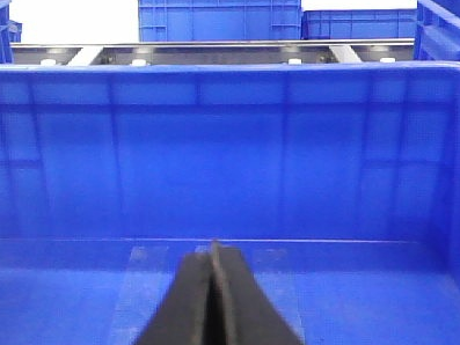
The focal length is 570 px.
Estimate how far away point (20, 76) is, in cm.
45.5
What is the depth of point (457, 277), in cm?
44.7
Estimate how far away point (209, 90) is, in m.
0.451
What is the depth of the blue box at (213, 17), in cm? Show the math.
Physical size ~ 42.0 cm
Opposite edges: (139, 18), (300, 16)
Apparent size = sqrt((300 - 139)**2 + (18 - 16)**2) = 161 px
Depth = focal length * physical size / apparent size = 570 * 42.0 / 161 = 148.7 cm
